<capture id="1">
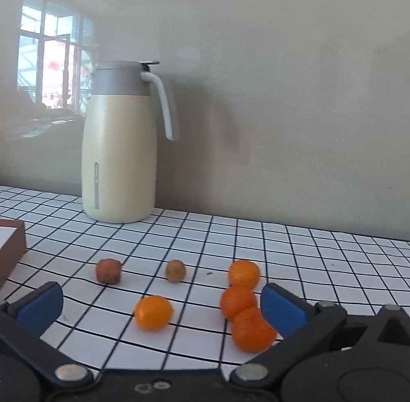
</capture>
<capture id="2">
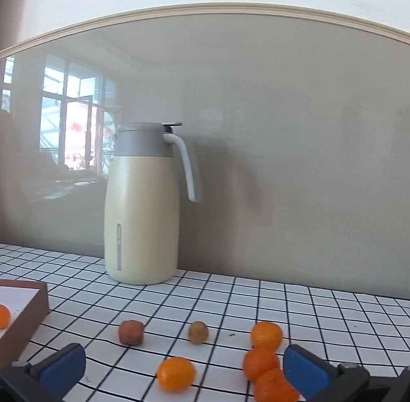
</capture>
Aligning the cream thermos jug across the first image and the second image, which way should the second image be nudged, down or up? Up.
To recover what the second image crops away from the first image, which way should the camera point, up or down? Down.
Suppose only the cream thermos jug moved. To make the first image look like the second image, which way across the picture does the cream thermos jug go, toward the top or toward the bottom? Toward the bottom.
